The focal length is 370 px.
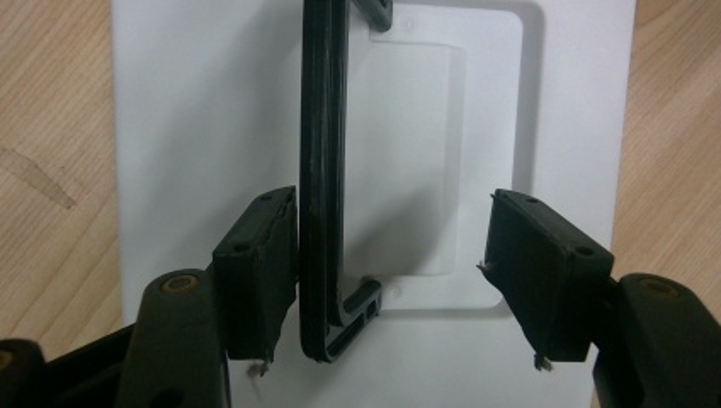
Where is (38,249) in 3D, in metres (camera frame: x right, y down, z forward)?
(-0.132, 0.018, 0.150)

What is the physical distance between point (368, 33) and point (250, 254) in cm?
10.3

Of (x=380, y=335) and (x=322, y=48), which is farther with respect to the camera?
(x=380, y=335)

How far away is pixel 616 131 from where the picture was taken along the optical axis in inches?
5.60

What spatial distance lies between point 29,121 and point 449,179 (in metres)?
0.17

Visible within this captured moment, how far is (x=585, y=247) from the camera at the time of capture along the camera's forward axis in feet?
0.24

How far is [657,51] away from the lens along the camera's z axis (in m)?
0.15

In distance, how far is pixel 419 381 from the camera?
0.493 feet

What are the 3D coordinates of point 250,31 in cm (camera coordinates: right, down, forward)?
(-4.1, -6.4, 13.5)

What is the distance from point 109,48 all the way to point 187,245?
0.08 m

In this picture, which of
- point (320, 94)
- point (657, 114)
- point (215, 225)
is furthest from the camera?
point (657, 114)

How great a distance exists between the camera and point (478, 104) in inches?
5.62

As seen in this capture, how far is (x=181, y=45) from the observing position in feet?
0.44

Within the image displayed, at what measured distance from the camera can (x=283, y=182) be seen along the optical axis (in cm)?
13.5

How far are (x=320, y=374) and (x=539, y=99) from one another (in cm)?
13.8

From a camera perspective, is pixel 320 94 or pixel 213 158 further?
pixel 213 158

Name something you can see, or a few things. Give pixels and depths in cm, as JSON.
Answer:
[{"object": "black handle", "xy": [325, 170], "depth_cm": 7.7}]

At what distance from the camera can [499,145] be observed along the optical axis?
0.475 ft
